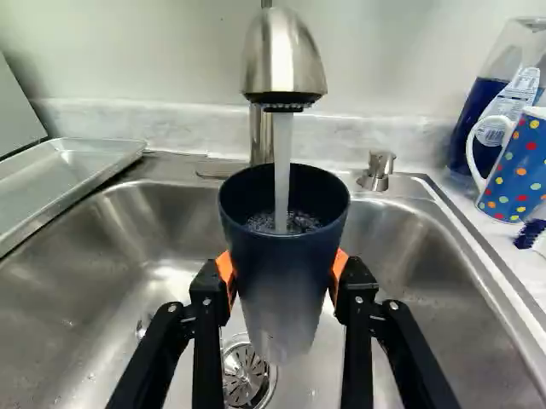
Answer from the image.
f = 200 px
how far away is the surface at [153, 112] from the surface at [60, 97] 0.233 meters.
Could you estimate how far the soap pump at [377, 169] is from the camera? 0.335 meters.
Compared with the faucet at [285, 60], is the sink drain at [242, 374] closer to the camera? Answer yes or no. No.
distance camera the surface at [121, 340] 0.329 meters.
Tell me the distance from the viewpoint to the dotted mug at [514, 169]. 0.256 meters.
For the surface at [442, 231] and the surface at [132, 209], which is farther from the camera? The surface at [132, 209].
